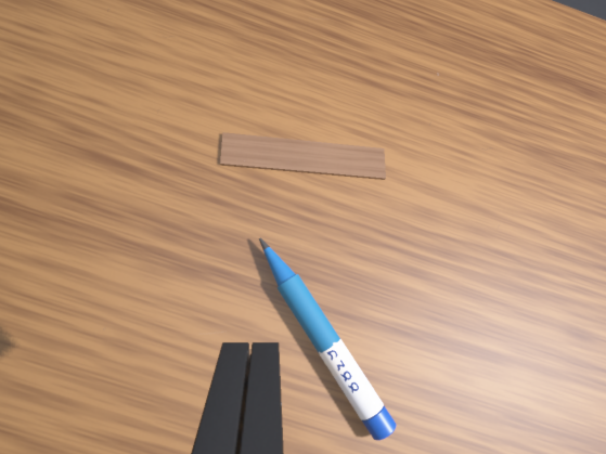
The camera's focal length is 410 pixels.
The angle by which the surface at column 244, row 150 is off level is 0 degrees.
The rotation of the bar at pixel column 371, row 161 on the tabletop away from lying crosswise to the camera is 0 degrees.
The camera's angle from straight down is 21 degrees.
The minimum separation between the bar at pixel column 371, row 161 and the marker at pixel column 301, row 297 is 0.056 m.
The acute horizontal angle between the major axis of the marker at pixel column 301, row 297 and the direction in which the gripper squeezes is 57 degrees.
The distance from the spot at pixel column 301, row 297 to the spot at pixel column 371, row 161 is 0.124 m.
